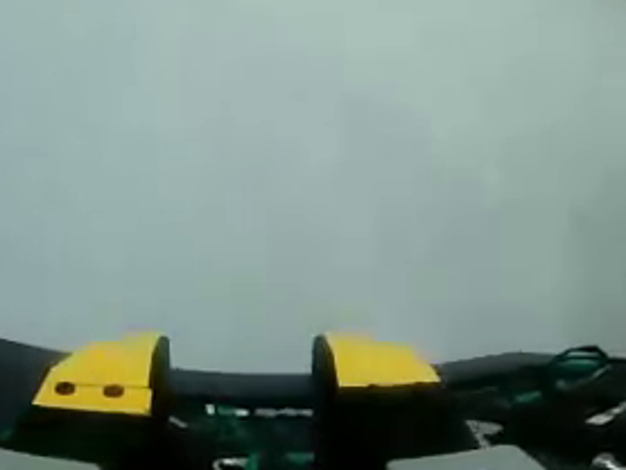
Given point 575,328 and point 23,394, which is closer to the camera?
point 23,394

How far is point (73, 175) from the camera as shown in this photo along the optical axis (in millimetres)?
583

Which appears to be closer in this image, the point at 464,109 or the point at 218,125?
the point at 218,125

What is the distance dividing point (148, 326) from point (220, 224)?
17.5 cm

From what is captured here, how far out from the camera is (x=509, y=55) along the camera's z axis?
91.6 cm

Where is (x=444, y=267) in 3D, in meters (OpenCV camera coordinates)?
(0.226, 0.063, 0.810)

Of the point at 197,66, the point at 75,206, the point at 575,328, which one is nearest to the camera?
the point at 75,206

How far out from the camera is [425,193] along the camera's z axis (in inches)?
31.53

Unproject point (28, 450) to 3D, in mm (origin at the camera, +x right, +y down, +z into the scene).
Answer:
(-41, 36, 59)

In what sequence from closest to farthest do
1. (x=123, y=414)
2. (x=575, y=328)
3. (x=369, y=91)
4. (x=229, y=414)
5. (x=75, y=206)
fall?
1. (x=123, y=414)
2. (x=229, y=414)
3. (x=75, y=206)
4. (x=369, y=91)
5. (x=575, y=328)

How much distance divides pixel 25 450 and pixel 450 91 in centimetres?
88.6

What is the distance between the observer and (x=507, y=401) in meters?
0.39

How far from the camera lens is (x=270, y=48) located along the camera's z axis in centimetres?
70.2

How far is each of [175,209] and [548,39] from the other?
93.2 cm

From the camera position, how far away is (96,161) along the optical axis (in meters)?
0.60

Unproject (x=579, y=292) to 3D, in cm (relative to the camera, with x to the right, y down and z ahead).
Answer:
(60.4, 16.1, 96.5)

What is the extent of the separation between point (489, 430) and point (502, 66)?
0.81m

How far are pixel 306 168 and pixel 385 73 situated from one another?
0.758ft

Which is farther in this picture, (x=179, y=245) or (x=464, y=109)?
(x=464, y=109)

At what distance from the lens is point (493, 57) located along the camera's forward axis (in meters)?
0.90

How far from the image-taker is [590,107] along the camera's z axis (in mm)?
1028

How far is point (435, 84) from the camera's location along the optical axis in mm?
825

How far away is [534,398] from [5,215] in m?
0.65
